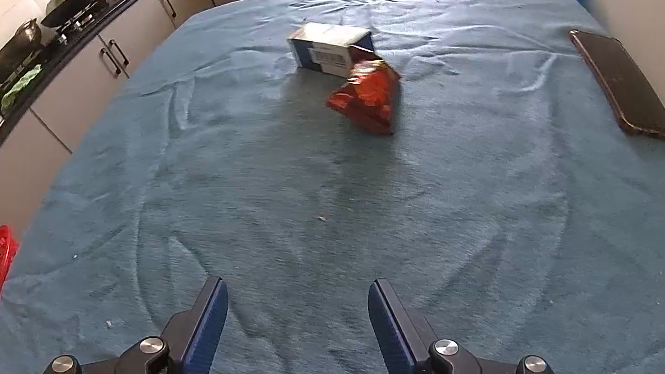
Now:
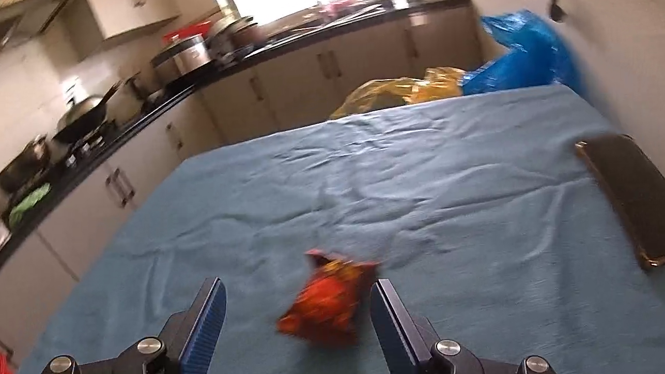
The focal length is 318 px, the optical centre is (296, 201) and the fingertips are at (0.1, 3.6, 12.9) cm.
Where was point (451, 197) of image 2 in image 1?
[458, 40]
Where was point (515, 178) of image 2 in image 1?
[514, 38]
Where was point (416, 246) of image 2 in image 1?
[428, 67]
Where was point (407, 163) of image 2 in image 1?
[418, 14]
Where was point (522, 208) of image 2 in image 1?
[518, 58]
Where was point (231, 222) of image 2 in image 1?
[252, 52]
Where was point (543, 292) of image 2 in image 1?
[537, 114]
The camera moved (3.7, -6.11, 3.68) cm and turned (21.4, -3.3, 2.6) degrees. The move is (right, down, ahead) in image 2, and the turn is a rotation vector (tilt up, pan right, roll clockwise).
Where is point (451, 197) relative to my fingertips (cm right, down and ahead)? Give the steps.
In image 1: (458, 40)
Lens distortion: too large to triangulate
Depth ≈ 25.4 cm
Right of the camera ≈ 13.5 cm
Down from the camera ≈ -0.3 cm
From the fingertips = (right, down, depth) − fingertips = (13.5, -0.3, 25.4) − (0.1, 3.6, 12.9) = (13.4, -3.9, 12.5) cm
Between the fingers? no
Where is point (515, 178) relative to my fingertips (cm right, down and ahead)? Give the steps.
In image 1: (514, 38)
Lens distortion: too large to triangulate
Depth ≈ 23.7 cm
Right of the camera ≈ 19.9 cm
Down from the camera ≈ -2.1 cm
From the fingertips = (right, down, depth) − fingertips = (19.9, -2.1, 23.7) − (0.1, 3.6, 12.9) = (19.8, -5.7, 10.8) cm
Between the fingers? no
